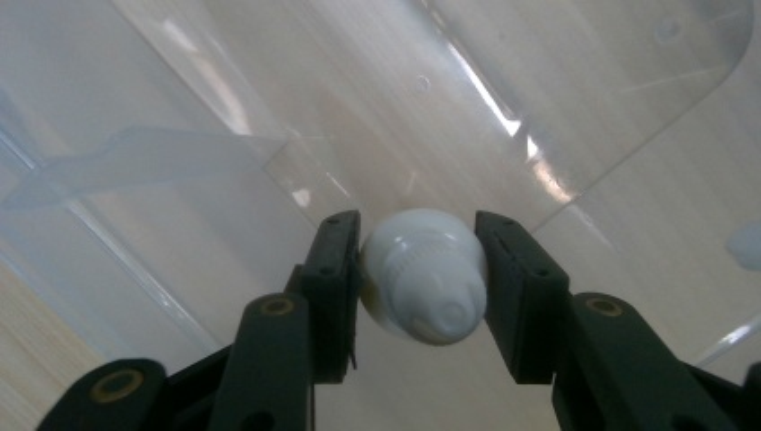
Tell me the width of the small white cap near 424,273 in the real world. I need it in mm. Approximately 27 millimeters.
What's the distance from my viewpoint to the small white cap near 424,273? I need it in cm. Close to 7.6 centimeters.
